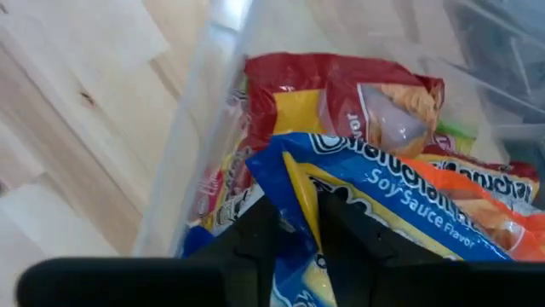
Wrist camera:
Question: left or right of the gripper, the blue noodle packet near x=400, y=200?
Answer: right

